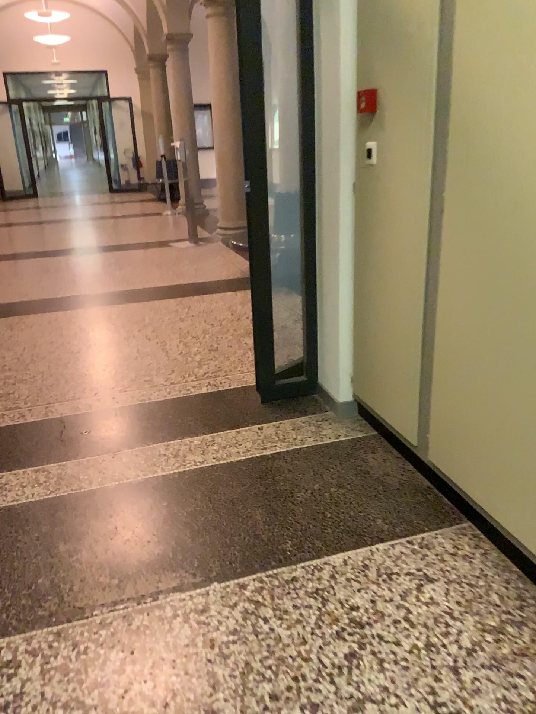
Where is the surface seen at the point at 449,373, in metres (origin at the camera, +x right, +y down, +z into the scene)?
(0.66, 0.09, 2.15)

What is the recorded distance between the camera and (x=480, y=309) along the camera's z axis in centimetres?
191

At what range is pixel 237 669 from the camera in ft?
5.45

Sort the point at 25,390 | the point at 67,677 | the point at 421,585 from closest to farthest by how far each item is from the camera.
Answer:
1. the point at 67,677
2. the point at 421,585
3. the point at 25,390

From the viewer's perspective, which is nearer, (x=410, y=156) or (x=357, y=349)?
(x=410, y=156)

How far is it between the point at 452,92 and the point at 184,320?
3.07m

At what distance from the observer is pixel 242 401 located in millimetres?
3260

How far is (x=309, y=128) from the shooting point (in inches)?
111

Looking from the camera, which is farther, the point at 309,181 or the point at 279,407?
the point at 279,407

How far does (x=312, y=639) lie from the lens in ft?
5.73

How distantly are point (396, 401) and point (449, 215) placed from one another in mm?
912

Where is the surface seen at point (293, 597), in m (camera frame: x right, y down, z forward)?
(0.08, 0.79, 1.90)

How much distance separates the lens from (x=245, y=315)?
15.2 feet

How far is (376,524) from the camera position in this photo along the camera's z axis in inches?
87.3

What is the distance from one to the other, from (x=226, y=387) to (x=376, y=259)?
1278 millimetres

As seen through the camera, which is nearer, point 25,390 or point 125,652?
point 125,652

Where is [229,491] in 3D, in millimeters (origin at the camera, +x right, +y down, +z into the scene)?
(-157, 588, 2461)

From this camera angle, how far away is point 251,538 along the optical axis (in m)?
2.17

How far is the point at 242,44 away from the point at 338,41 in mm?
456

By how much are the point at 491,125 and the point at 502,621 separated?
147 cm

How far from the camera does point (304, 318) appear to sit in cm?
320

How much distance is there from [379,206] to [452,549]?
1371 mm

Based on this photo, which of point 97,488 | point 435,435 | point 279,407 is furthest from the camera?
point 279,407
